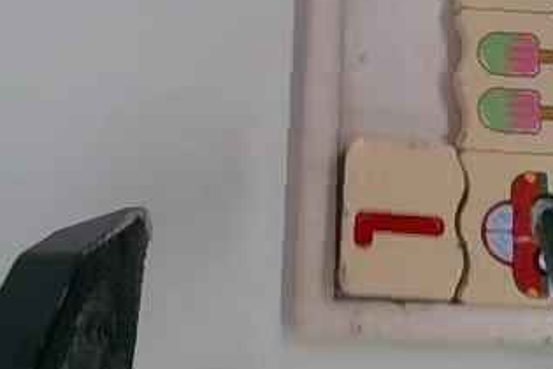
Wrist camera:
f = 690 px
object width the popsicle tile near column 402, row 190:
2.6 cm.
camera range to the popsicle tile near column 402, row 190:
16.1 cm.
